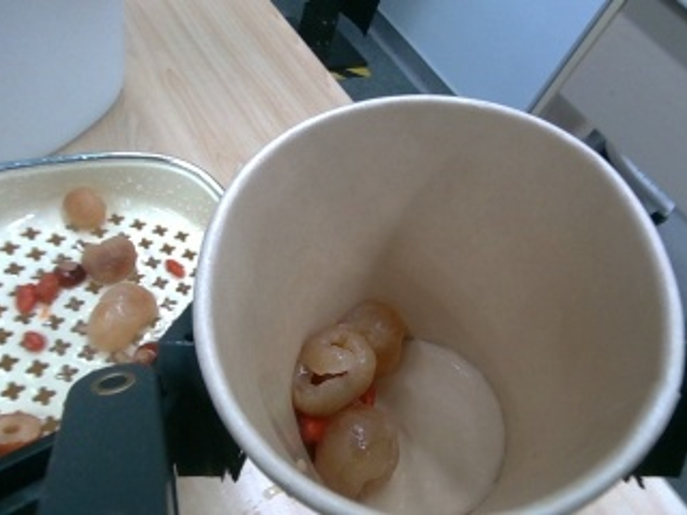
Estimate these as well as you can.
### Where along the depth axis is the cup at (518, 234), counting from the camera?
100 millimeters

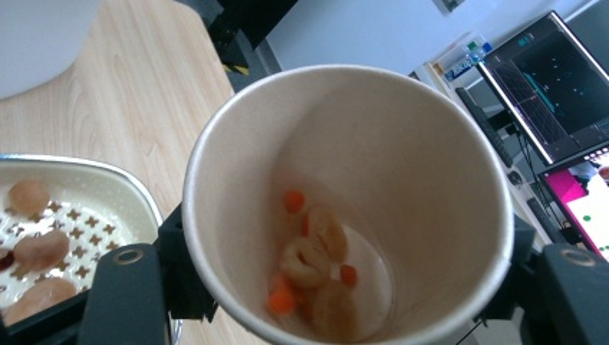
### Where along the depth axis is the surface at (171, 268), counting from the camera?
72 millimeters

